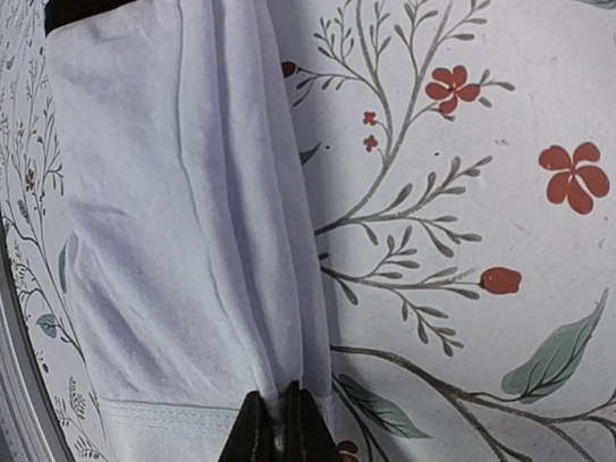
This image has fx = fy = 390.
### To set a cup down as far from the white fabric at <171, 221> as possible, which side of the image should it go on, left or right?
right

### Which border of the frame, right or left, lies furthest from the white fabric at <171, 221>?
right

